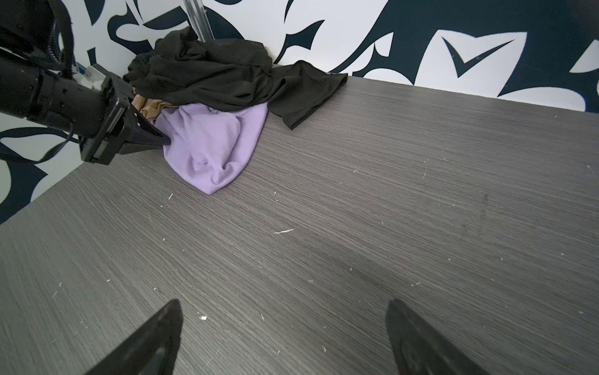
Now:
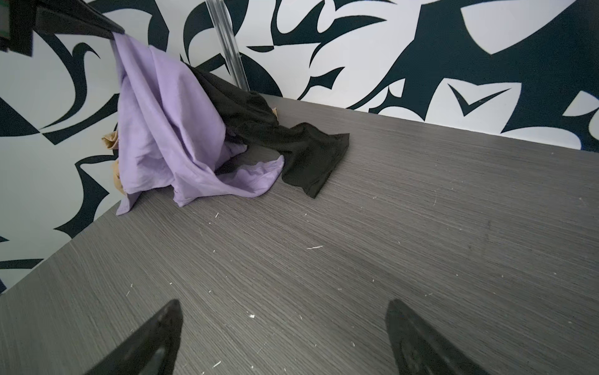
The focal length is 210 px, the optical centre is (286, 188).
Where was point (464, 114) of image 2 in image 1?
[459, 75]
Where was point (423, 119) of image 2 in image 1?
[412, 82]
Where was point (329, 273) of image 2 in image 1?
[300, 262]
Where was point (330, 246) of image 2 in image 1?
[302, 229]
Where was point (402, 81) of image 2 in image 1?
[390, 35]
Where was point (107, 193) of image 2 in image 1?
[44, 174]
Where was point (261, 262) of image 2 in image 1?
[219, 251]
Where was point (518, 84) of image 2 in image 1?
[523, 34]
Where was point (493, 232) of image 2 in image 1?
[491, 208]
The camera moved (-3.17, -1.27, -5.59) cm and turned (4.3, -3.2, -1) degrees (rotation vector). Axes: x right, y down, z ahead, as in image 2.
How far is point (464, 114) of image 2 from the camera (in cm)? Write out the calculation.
Same point in image 1: (459, 75)
Lens distortion: small, but non-square pixels can throw off triangulation
Depth ≈ 40.1 cm
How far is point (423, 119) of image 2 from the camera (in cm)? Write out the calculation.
Same point in image 1: (412, 82)
Lens distortion: small, but non-square pixels can throw off triangulation
Depth ≈ 44.9 cm
